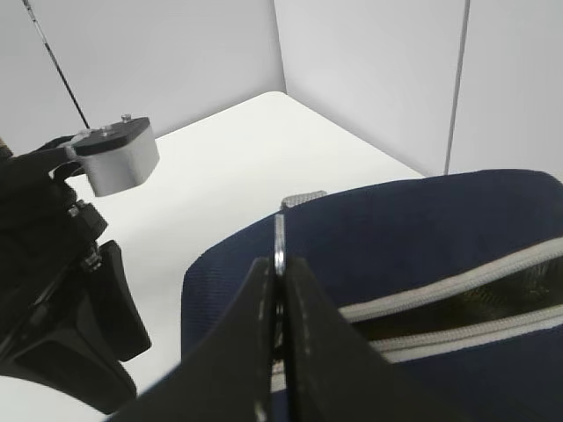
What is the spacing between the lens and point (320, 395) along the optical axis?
61 millimetres

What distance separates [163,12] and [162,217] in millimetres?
334

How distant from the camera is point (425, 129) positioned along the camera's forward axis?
0.54 meters

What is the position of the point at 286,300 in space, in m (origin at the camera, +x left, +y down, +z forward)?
(-0.001, 0.024, 0.097)

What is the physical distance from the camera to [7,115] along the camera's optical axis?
641 millimetres

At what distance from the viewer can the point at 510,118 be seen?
1.395 feet

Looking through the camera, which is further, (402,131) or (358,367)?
(402,131)

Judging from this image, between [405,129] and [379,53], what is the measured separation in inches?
4.14

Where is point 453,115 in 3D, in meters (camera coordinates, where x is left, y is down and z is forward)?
(-0.193, -0.090, 0.492)

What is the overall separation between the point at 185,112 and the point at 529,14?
0.58m

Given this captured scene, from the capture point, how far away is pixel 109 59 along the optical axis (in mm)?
680

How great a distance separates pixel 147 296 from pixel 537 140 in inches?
16.99

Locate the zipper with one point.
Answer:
[449,287]

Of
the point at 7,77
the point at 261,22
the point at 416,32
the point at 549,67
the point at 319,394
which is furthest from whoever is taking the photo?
the point at 261,22

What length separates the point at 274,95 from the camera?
33.36 inches

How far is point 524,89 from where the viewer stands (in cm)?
39.9

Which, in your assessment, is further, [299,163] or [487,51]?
[299,163]

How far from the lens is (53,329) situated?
0.20 meters
